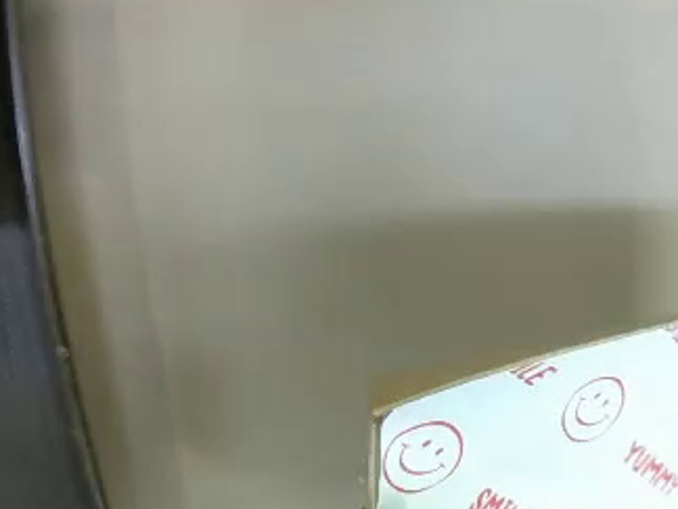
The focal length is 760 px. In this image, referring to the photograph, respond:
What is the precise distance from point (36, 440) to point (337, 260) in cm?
11.4

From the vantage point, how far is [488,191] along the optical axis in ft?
0.730

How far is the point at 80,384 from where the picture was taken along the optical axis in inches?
9.09

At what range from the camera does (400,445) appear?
149 millimetres

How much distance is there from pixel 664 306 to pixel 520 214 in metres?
0.061

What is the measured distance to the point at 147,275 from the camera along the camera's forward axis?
0.224m

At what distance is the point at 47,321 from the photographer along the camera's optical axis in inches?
8.58

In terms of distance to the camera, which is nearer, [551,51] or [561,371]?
[561,371]

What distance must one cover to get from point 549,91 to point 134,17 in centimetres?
12.2

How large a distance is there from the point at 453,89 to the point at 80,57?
0.108m

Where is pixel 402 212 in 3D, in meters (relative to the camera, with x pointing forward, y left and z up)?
(0.223, -0.019, 0.012)

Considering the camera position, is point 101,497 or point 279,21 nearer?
point 279,21

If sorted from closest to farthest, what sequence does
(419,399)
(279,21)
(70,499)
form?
(419,399)
(279,21)
(70,499)

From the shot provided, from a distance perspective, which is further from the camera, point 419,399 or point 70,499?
point 70,499

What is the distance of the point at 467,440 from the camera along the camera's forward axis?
6.02 inches

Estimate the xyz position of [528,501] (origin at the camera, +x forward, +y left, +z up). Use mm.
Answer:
(162, -43, -56)

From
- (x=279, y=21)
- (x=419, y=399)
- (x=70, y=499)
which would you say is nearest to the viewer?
(x=419, y=399)

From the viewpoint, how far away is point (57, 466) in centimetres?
23.2

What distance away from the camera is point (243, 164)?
21.7 centimetres

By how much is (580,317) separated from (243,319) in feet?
0.349

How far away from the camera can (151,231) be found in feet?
0.724

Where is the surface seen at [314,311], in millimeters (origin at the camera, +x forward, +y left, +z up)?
(229, 7, -17)

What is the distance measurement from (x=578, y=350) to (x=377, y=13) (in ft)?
0.367
